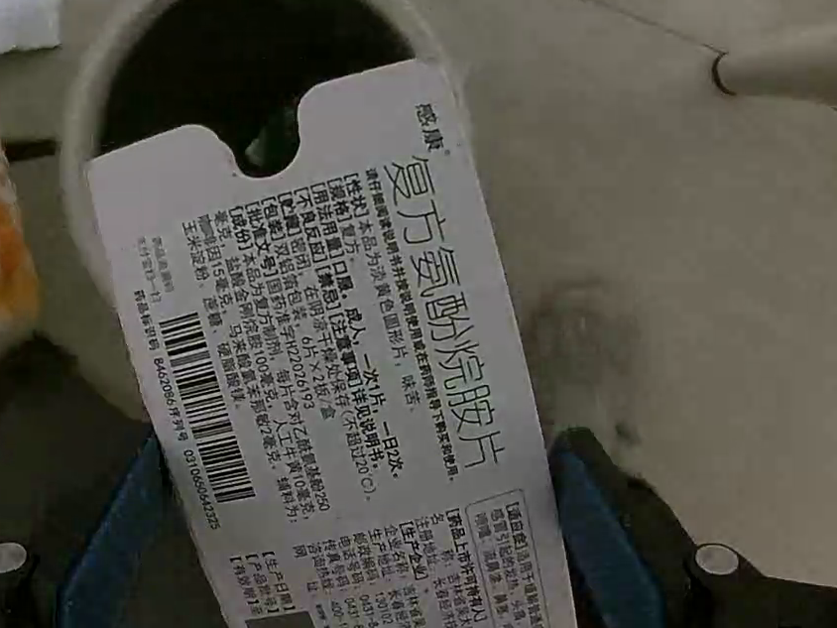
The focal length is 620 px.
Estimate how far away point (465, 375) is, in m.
0.113
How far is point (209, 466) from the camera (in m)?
0.114
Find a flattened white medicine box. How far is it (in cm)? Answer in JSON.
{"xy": [335, 394], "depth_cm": 11.4}
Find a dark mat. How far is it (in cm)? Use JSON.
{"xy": [18, 443], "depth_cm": 54.5}
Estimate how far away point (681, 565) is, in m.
0.070
